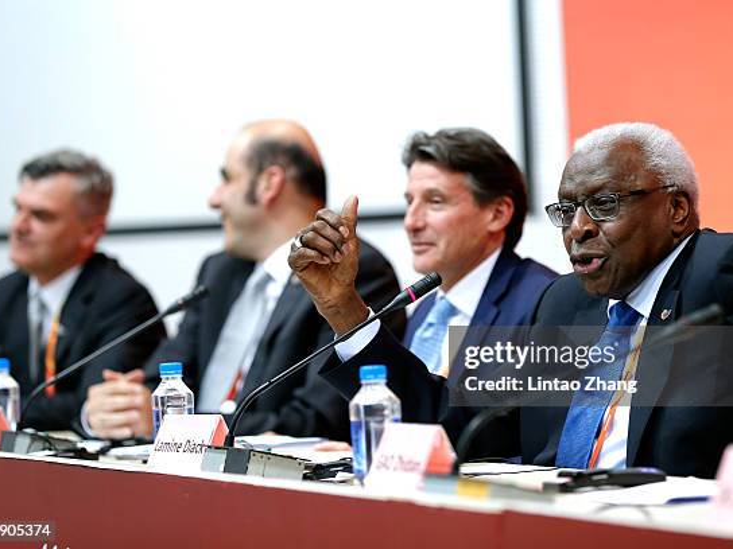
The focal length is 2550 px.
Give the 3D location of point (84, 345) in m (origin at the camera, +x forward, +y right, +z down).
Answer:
(8.72, -0.96, 0.24)

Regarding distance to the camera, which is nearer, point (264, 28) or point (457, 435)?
point (457, 435)

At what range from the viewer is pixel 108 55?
10.9 m

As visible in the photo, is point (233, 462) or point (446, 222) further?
point (446, 222)

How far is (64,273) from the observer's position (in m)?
9.25

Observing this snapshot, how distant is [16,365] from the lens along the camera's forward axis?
9.10 meters

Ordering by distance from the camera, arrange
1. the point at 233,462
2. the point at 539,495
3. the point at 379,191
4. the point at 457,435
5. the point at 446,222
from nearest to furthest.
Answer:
1. the point at 539,495
2. the point at 233,462
3. the point at 457,435
4. the point at 446,222
5. the point at 379,191

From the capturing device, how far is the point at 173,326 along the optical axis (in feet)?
35.6

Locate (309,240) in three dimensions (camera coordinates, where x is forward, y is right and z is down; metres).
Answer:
(5.22, -0.12, -0.07)

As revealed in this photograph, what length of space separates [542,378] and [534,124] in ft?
9.53

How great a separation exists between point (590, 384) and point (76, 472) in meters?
1.10

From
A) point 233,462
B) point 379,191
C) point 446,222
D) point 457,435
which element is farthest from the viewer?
point 379,191

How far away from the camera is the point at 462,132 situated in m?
7.12

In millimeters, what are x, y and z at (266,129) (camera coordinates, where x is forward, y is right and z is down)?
(8228, -324, -467)

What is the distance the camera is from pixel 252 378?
24.5 feet

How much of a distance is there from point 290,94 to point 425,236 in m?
2.74

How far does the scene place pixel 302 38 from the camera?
31.8ft

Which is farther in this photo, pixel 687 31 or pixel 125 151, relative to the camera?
pixel 125 151

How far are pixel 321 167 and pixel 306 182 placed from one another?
157 millimetres

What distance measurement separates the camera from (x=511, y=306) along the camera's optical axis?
6534mm

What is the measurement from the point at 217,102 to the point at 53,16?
4.51 feet

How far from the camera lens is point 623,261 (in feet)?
17.0

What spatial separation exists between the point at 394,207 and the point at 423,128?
38 centimetres
